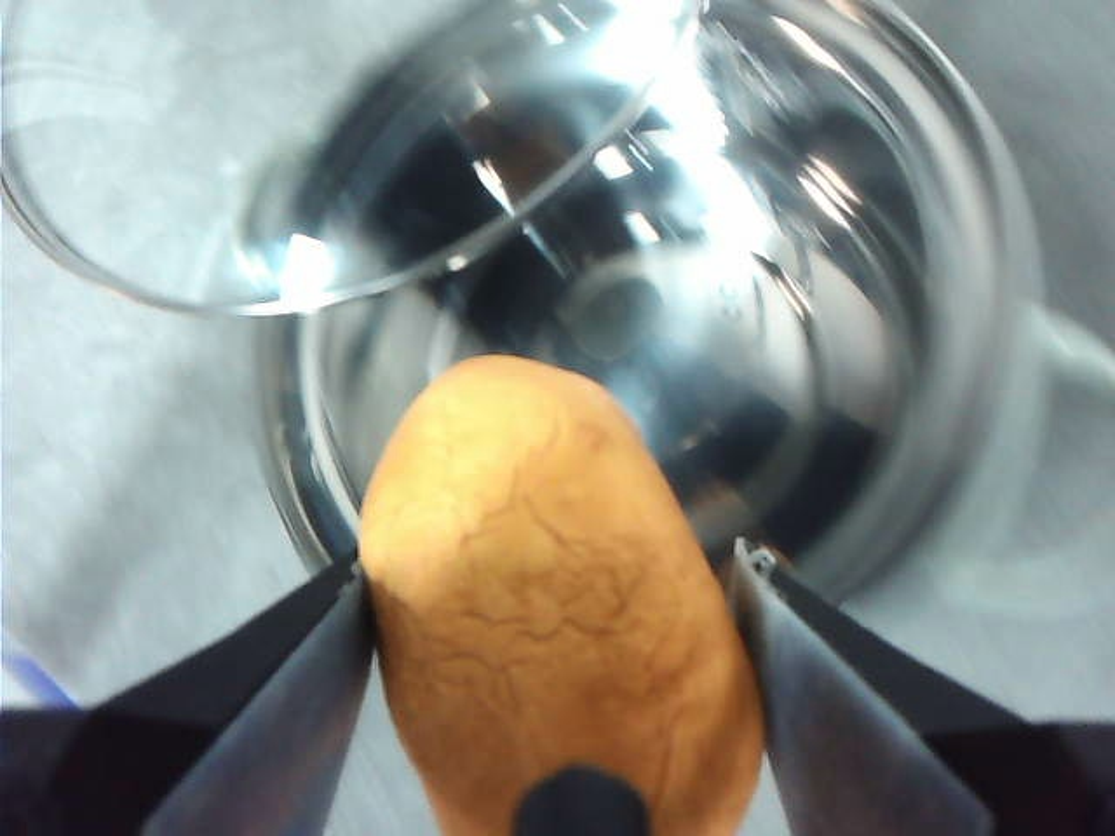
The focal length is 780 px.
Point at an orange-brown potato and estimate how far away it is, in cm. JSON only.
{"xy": [554, 626], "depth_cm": 9.8}
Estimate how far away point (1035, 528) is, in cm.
30.4
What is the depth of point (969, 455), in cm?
19.6
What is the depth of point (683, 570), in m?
0.106
